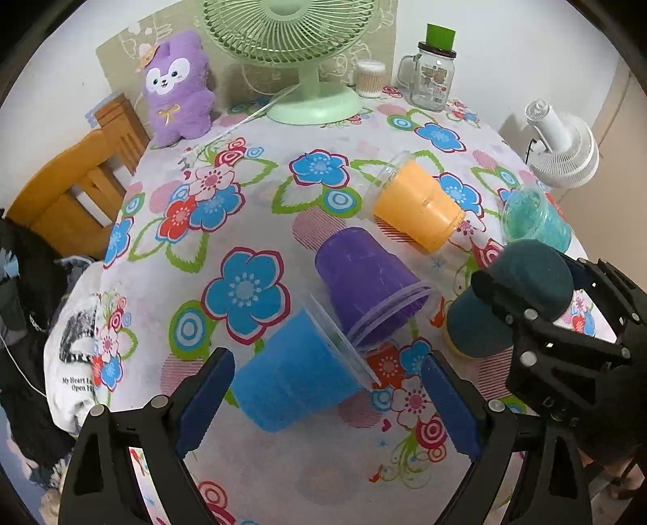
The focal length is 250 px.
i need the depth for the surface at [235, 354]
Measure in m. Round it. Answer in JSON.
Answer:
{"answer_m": 0.20}
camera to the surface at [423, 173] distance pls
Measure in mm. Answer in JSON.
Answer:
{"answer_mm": 195}
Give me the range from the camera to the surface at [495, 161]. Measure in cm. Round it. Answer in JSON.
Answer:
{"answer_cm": 31}
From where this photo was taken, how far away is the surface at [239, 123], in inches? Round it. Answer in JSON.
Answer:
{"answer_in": 14}
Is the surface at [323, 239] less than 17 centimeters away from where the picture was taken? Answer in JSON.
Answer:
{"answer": false}
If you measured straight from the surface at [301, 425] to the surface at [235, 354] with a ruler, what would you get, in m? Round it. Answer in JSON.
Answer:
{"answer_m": 0.08}
